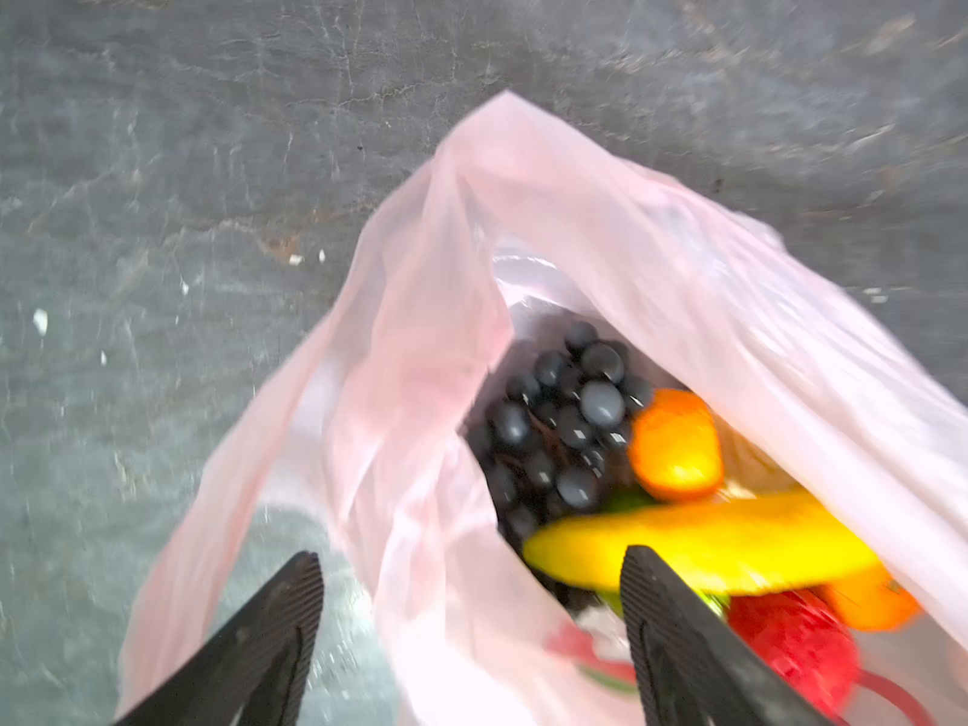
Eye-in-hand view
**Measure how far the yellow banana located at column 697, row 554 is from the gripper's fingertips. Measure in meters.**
~0.128m

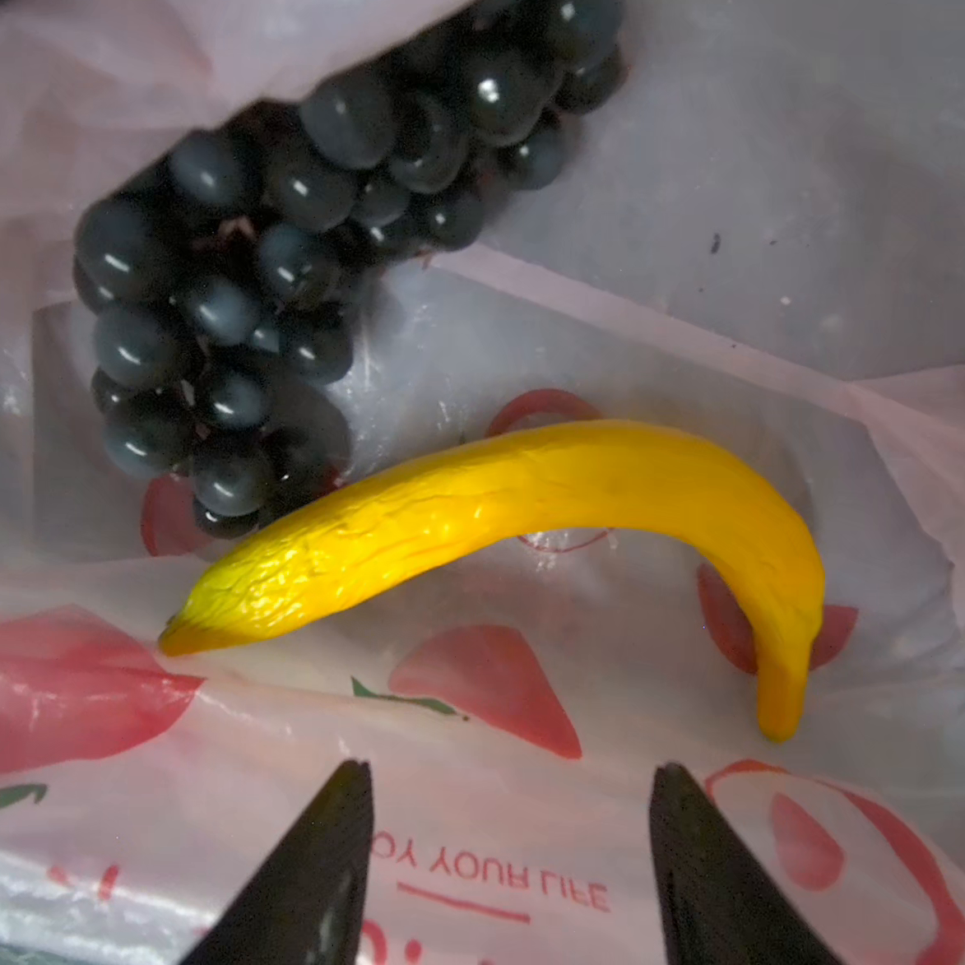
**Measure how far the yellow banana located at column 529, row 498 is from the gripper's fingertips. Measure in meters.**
~0.064m

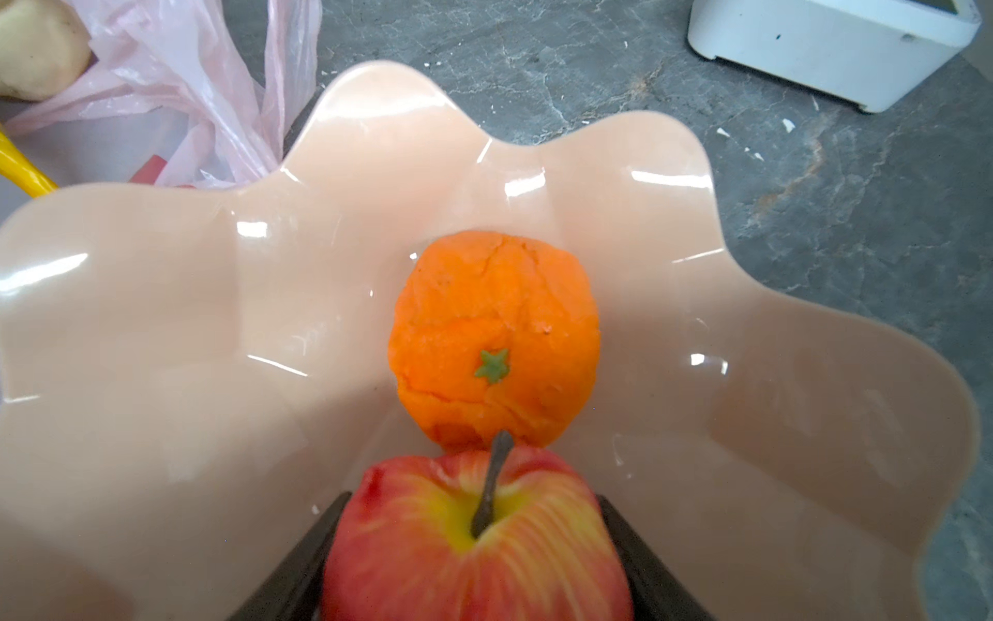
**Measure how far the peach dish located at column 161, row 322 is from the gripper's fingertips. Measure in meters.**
~0.105m

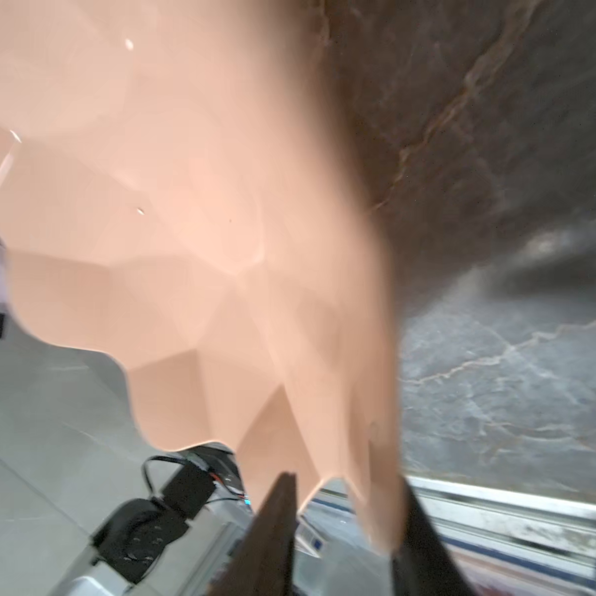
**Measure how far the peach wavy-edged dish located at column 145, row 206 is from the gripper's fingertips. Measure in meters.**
~0.147m

